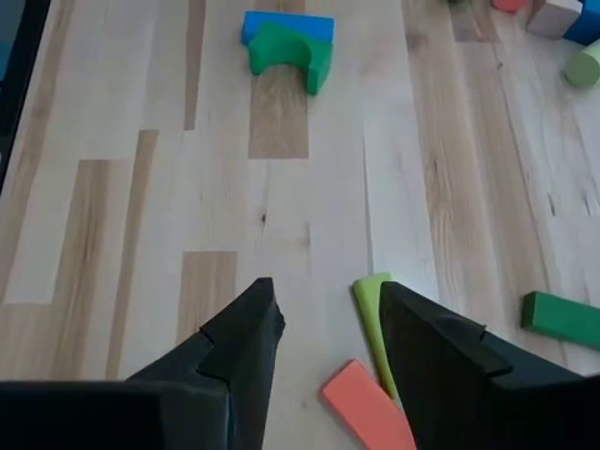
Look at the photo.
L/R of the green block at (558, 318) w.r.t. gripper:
right
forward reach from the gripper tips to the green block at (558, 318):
0.13m
